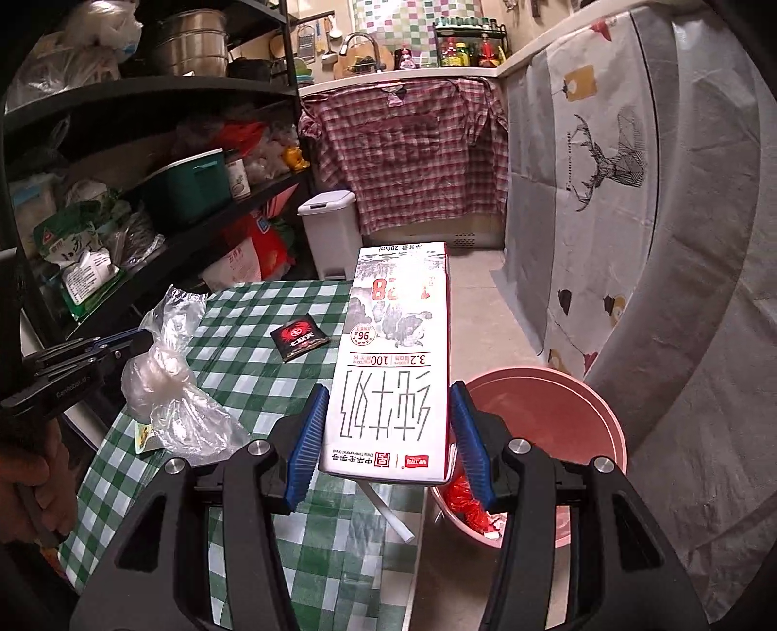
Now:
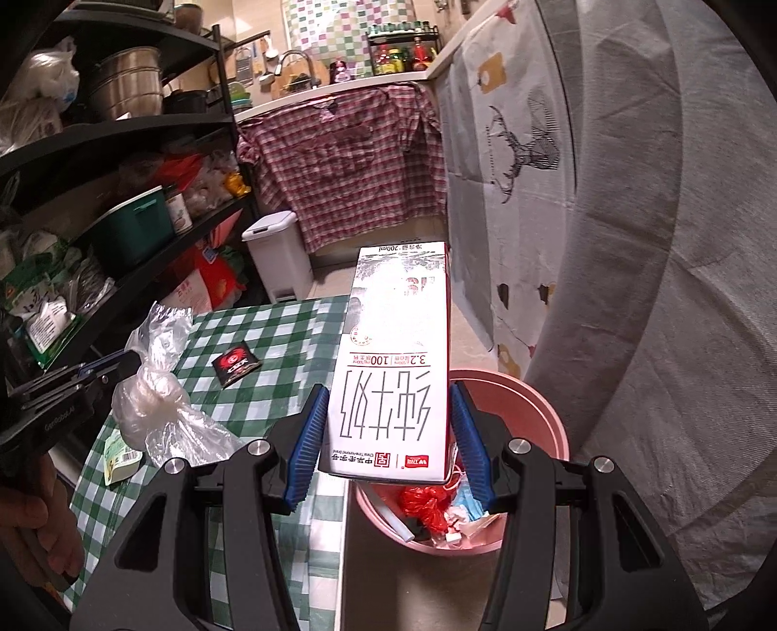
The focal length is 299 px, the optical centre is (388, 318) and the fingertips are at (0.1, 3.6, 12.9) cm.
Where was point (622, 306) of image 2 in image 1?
[691, 325]
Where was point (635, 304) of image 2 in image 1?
[702, 325]
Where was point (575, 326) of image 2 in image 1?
[647, 339]
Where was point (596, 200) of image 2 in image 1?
[681, 224]
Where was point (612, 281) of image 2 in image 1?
[686, 301]
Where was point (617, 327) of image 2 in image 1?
[684, 344]
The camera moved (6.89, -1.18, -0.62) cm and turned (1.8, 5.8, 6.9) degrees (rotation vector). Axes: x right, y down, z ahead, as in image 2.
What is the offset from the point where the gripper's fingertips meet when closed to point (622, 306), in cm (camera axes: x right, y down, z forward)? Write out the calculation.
Same point in image 1: (691, 325)
Lens distortion: too large to triangulate
Depth: about 23.1 cm
Right of the camera: about 23.4 cm
Down from the camera: about -1.2 cm
Offset = (right, down, depth) - fingertips = (23.4, -1.2, 23.1) - (0.1, 3.6, 12.9) = (23.3, -4.8, 10.2) cm
Between the fingers? no
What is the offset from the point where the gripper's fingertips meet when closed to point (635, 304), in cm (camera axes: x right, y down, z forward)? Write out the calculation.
Same point in image 1: (702, 325)
Lens distortion: too large to triangulate
Depth: about 21.7 cm
Right of the camera: about 24.2 cm
Down from the camera: about -1.4 cm
Offset = (right, down, depth) - fingertips = (24.2, -1.4, 21.7) - (0.1, 3.6, 12.9) = (24.1, -5.0, 8.8) cm
Between the fingers? no
